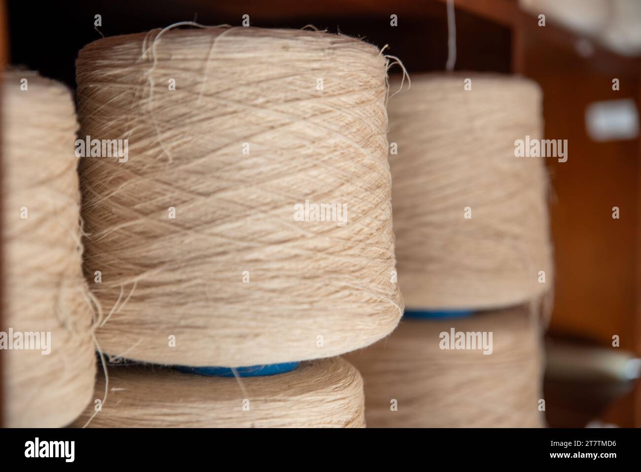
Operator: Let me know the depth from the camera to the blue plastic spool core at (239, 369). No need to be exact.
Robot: 54 cm.
